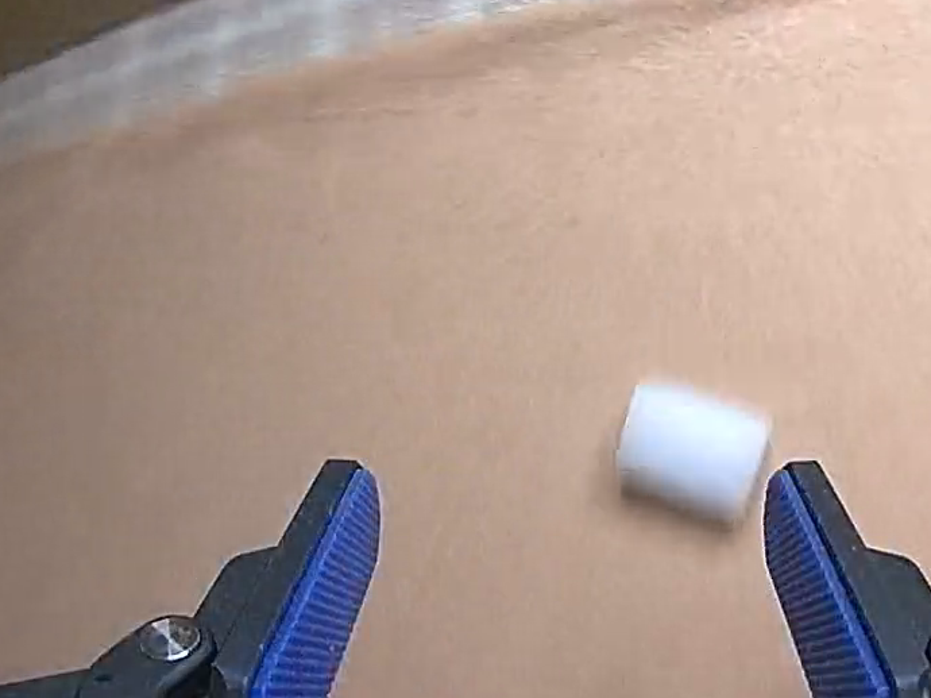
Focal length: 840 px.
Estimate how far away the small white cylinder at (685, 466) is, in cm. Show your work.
Real size ≈ 2.8 cm
Endpoints: (669, 513), (712, 392)
Size in the image = √((712 - 669)² + (513 - 392)²) = 128 px
Distance = focal length · real size / size in the image = 840 · 2.8 / 128 = 18.4 cm
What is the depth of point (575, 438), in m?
0.188
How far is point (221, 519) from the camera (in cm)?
20.7
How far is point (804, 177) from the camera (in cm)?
19.6
